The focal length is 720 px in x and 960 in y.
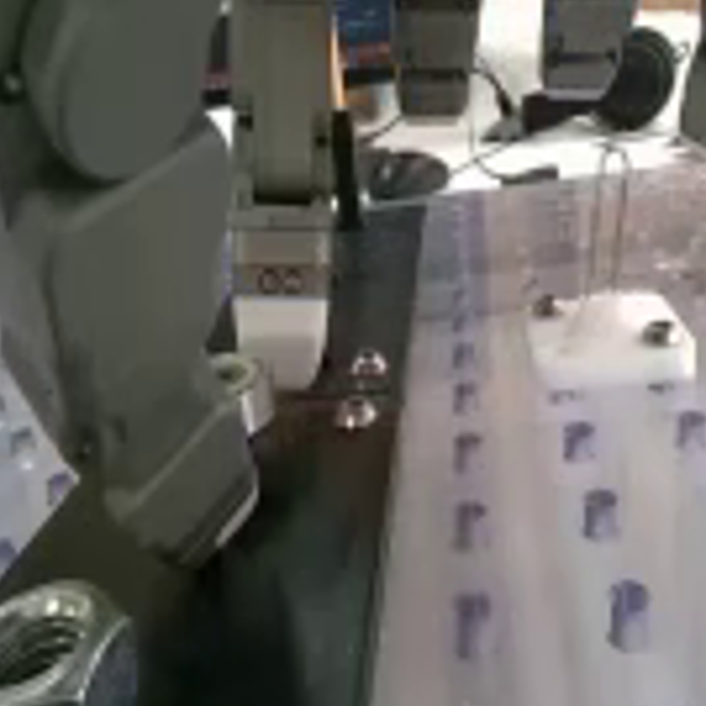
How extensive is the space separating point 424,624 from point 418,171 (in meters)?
0.649

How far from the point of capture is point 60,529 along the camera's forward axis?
0.145m

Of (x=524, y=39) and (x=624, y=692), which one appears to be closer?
(x=624, y=692)

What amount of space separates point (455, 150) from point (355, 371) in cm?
82.0

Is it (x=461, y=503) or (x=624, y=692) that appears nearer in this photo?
(x=624, y=692)

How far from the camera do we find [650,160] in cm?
73.9

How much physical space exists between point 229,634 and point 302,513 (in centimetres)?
2.9

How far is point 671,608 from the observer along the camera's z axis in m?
0.111

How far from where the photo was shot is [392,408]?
168mm

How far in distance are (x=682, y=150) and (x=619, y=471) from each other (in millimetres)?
713

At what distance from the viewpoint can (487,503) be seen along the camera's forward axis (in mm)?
143

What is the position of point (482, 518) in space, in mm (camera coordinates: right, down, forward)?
(25, 24, 139)

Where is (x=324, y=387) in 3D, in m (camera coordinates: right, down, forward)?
(-0.006, 0.006, 0.168)

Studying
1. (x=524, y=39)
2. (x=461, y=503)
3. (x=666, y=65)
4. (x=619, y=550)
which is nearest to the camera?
(x=619, y=550)

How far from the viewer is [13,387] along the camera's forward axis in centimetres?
24.2

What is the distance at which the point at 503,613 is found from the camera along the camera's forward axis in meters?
0.116

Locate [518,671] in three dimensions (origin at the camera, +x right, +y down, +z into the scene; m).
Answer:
(0.025, 0.036, 0.105)

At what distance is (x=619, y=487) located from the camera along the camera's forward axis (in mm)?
140

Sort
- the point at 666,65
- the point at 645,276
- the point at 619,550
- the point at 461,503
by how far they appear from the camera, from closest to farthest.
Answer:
the point at 619,550
the point at 461,503
the point at 645,276
the point at 666,65

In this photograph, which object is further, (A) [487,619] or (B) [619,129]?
(B) [619,129]

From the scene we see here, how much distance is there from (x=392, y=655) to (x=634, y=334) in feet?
0.346

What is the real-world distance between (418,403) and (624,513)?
2.54 inches

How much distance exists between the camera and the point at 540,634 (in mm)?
111
